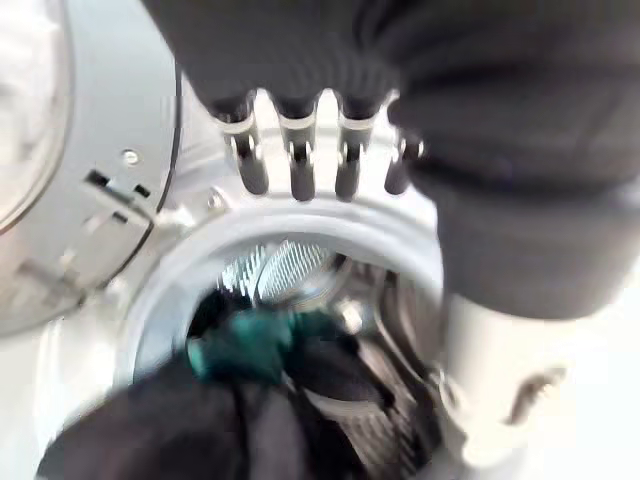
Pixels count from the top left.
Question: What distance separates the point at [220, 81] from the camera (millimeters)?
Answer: 76 mm

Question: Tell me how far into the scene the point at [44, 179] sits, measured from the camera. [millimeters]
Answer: 185 mm

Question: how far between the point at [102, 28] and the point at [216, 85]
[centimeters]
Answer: 14.2 cm

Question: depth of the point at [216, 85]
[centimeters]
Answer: 7.8 cm

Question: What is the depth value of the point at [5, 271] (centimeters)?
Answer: 19.8 cm

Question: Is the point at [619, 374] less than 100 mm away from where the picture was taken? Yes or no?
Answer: no

